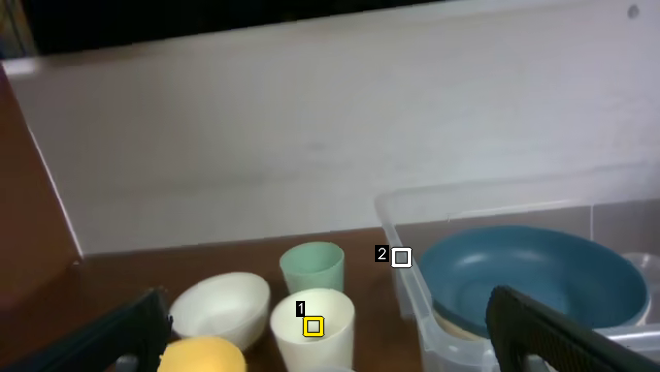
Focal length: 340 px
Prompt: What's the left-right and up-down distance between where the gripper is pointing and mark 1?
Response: 1.9 centimetres to the left, 21.1 centimetres down.

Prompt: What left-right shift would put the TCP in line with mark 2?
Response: 6.2 centimetres to the right.

